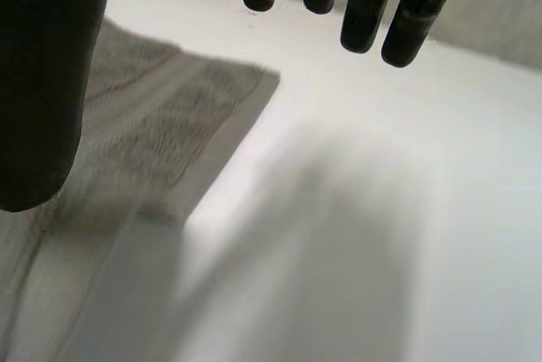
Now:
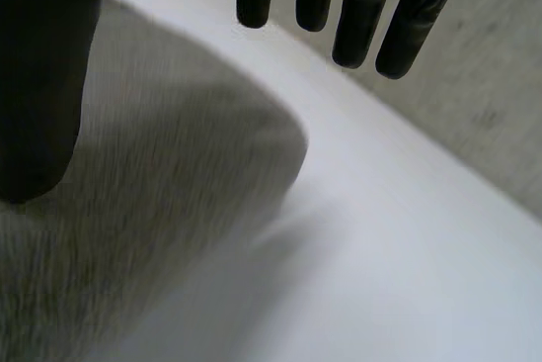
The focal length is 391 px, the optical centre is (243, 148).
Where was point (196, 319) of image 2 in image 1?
[74, 187]
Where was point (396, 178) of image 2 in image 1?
[290, 54]
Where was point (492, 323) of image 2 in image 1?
[362, 131]
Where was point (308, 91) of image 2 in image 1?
[207, 12]
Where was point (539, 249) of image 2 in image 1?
[446, 69]
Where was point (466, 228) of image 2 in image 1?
[361, 73]
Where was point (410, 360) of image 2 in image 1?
[267, 170]
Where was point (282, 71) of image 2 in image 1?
[181, 4]
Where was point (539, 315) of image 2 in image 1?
[420, 115]
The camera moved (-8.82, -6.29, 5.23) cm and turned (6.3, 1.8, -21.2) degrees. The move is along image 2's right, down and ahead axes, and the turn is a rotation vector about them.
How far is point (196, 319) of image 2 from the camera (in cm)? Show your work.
In image 1: (74, 187)
Lens distortion: small
Without the rotation = (74, 187) rotated by (-6.3, -1.8, 21.2) degrees = (47, 163)
Shift in y = 163 − 319 = -156 px
Pixels from centre = 163 − 148 = 15 px
Depth = (focal length × move down − pixels from centre × move ahead) ÷ shift = (391 × (-6.29) − 15 × 5.23) ÷ (-156) = (-2459.39 − 78.45) ÷ (-156) = -2537.84 ÷ (-156) = 16.3 cm
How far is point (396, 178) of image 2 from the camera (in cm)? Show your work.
In image 1: (290, 54)
Lens distortion: small
Without the rotation = (290, 54) rotated by (-6.3, -1.8, 21.2) degrees = (299, 118)
Shift in x = 299 − 396 = -97 px
Pixels from centre = 299 − 243 = 56 px
Depth = (focal length × move right − pixels from centre × move ahead) ÷ shift = (391 × (-8.82) − 56 × 5.23) ÷ (-97) = (-3448.62 − 292.88) ÷ (-97) = -3741.5 ÷ (-97) = 38.6 cm
